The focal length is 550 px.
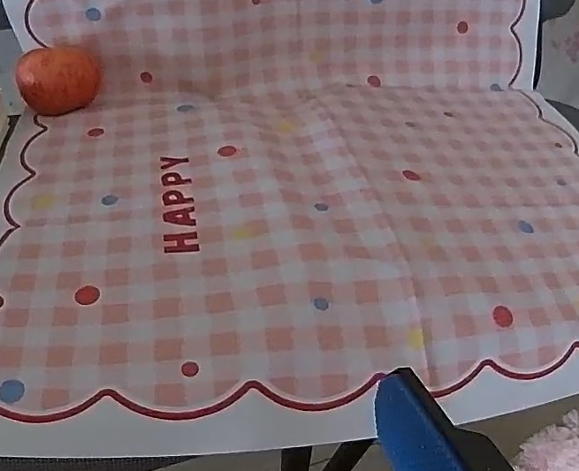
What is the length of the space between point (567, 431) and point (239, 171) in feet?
1.015

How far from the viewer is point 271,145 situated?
17.40 inches

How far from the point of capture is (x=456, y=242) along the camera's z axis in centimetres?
38.0

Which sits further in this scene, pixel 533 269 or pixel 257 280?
pixel 533 269

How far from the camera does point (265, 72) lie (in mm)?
552

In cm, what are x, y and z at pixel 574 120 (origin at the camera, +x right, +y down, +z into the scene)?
(33.9, -12.7, 56.6)

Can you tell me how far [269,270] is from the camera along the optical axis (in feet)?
1.093

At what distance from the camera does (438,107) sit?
1.813 feet

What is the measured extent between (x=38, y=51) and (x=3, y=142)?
94 millimetres

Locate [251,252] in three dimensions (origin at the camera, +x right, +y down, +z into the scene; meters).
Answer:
(-0.024, 0.011, 0.344)

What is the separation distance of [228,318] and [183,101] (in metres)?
0.266

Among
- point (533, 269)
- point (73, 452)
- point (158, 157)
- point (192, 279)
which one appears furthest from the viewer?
point (158, 157)

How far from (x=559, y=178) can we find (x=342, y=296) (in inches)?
11.23

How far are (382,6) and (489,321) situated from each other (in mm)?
354

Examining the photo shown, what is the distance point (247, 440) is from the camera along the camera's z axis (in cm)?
26.8

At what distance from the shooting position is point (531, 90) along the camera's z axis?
2.025 ft

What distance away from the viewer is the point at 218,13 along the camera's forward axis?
1.603 ft

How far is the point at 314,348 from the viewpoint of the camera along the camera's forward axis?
303 millimetres

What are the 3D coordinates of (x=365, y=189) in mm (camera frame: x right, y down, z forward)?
(57, -34, 404)

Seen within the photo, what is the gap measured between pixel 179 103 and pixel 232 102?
55 millimetres

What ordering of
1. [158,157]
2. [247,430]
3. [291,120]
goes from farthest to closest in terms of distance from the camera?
1. [291,120]
2. [158,157]
3. [247,430]

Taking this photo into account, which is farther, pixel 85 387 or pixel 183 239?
pixel 183 239

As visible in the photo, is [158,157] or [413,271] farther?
[158,157]
